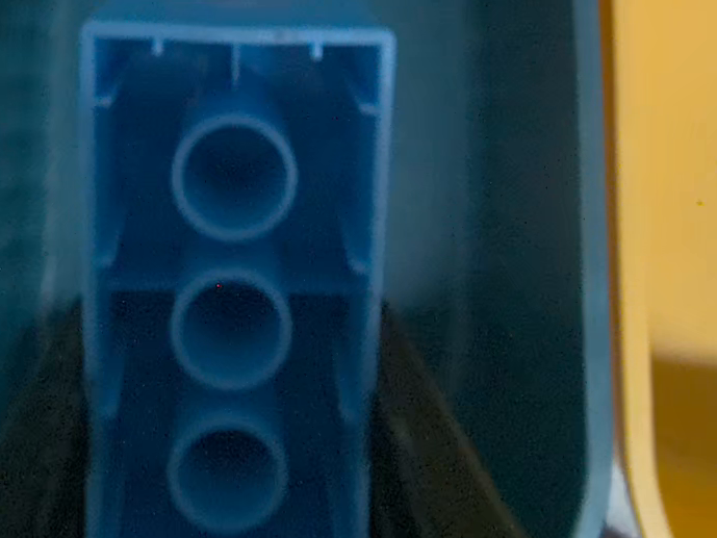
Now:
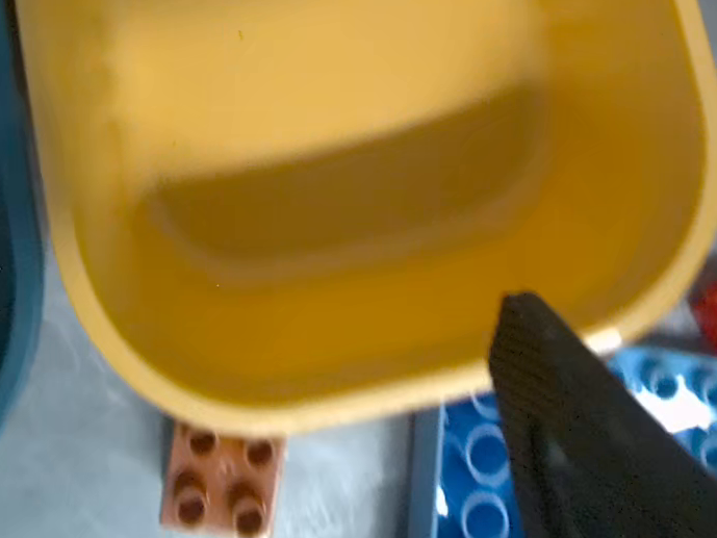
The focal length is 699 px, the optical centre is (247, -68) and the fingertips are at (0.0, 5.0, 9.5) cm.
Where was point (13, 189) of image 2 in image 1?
[595, 325]
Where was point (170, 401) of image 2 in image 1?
out of view
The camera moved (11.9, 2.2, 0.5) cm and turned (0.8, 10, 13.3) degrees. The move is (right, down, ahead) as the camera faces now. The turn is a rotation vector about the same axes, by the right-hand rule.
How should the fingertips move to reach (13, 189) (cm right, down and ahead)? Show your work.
Match in image 1: (595, 325)
Lens distortion: small
Corrected for the turn = (595, 325) rotated by (-0.8, -10, -13.3) degrees = (530, 236)
Shift in x = 530 − 13 = 517 px
Pixels from centre = 530 − 247 = 283 px
Depth = (focal length × move right − pixels from centre × move ahead) ÷ shift = (699 × 11.9 − 283 × 0.5) ÷ 517 = (8318.1 − 141.5) ÷ 517 = 8176.6 ÷ 517 = 15.8 cm
Right of the camera ≈ -5.3 cm
Down from the camera ≈ 5.4 cm
From the fingertips = (right, down, depth) − fingertips = (-5.3, 5.4, 15.8) − (0.0, 5.0, 9.5) = (-5.3, 0.4, 6.3) cm
Would the fingertips close on that exact spot? no
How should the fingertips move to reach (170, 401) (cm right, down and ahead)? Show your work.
Match in image 1: out of view, so can't triangulate
Estimated depth ≈ 15.7 cm
Right of the camera ≈ -1.7 cm
Down from the camera ≈ 9.9 cm
From the fingertips = (right, down, depth) − fingertips = (-1.7, 9.9, 15.7) − (0.0, 5.0, 9.5) = (-1.7, 4.9, 6.2) cm
Would the fingertips close on that exact spot? no
